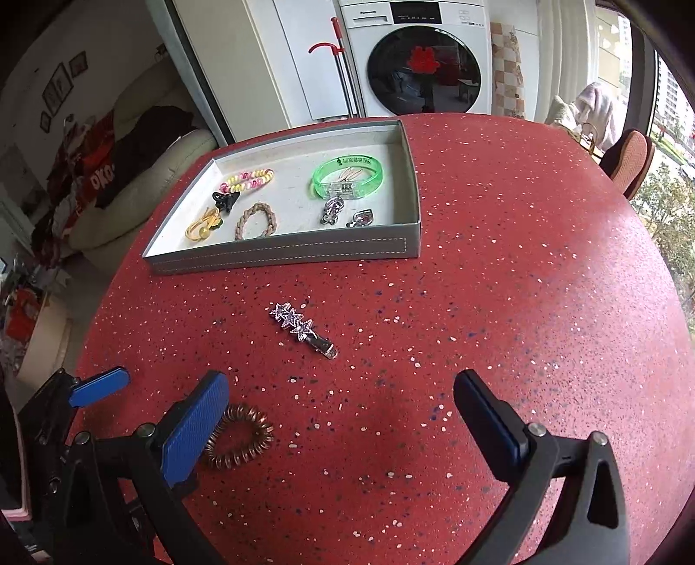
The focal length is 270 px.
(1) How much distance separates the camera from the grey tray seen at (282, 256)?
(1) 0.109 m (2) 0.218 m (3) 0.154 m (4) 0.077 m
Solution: 2
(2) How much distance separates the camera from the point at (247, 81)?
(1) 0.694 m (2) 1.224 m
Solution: 1
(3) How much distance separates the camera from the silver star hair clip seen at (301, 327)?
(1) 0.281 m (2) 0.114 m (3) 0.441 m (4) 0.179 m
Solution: 4
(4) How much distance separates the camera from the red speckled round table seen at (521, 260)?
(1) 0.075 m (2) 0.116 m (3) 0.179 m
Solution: 3
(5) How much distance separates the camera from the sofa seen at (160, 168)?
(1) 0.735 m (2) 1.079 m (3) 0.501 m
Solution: 1
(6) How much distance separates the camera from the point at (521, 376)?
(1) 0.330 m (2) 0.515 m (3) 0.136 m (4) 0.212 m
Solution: 3
